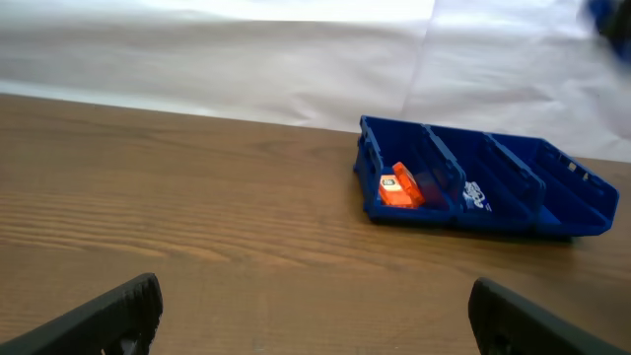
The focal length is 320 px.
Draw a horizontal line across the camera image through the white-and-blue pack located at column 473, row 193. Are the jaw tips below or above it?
Below.
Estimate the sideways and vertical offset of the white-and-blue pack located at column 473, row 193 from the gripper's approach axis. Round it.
Right by 20 centimetres and down by 13 centimetres.
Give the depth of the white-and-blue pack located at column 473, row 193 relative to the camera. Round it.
43 centimetres.
